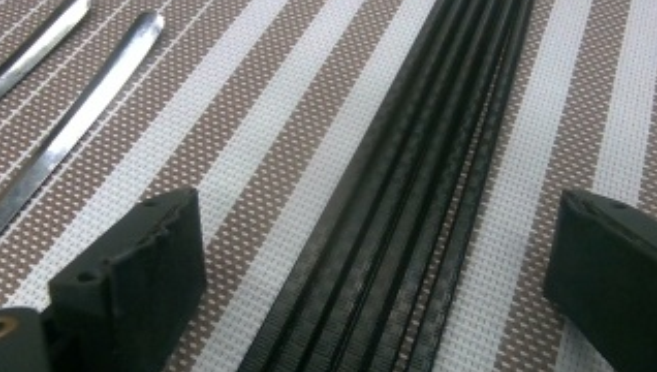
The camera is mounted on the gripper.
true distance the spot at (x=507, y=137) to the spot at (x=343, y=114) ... 1.8 inches
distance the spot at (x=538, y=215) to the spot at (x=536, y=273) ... 0.6 inches
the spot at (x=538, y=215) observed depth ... 4.3 inches
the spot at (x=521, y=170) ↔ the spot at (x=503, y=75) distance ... 1.2 inches
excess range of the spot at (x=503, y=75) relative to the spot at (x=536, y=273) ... 1.0 inches
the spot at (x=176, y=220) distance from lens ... 3.0 inches
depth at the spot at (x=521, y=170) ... 4.6 inches
